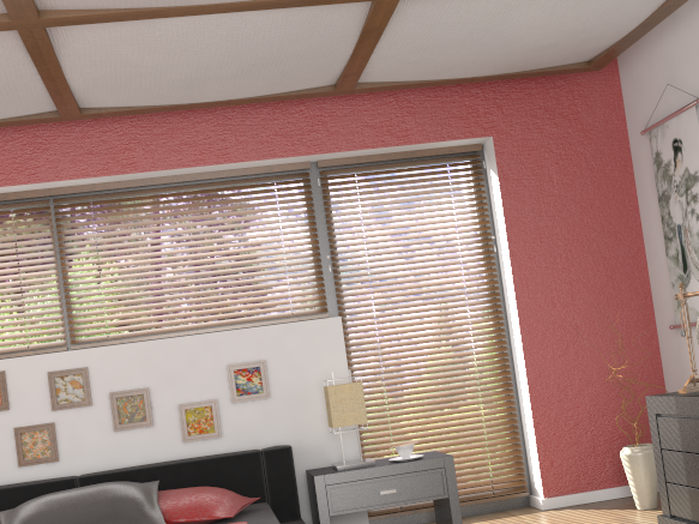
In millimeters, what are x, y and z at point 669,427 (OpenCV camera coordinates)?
(1426, 737, 4690)

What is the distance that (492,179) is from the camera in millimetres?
6104

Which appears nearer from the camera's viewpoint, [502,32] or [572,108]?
[502,32]

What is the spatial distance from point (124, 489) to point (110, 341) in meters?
1.23

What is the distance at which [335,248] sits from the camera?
6.03m

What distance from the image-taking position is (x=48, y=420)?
212 inches

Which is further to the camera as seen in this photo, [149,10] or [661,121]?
[661,121]

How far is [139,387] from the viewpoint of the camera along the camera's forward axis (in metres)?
5.48

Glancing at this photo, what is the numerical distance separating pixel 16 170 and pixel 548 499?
336 cm

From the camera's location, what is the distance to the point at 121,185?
19.2 ft

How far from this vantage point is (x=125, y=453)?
17.8 feet

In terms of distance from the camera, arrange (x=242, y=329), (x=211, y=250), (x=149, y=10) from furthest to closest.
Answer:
1. (x=211, y=250)
2. (x=242, y=329)
3. (x=149, y=10)

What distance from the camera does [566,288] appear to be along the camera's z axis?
5.97 m

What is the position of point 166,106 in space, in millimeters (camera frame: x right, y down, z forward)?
(-933, -790, 5470)

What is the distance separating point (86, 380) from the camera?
5.44 m

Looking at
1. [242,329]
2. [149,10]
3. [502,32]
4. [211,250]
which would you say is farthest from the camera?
[211,250]

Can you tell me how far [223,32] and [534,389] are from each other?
8.80 feet

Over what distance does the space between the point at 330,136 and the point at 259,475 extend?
1.88m

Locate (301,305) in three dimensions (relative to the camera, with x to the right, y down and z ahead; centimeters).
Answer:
(-27, 24, 594)

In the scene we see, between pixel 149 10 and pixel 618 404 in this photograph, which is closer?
pixel 149 10

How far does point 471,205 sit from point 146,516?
2619 millimetres

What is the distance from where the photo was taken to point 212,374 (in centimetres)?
554

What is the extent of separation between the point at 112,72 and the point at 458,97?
209 centimetres
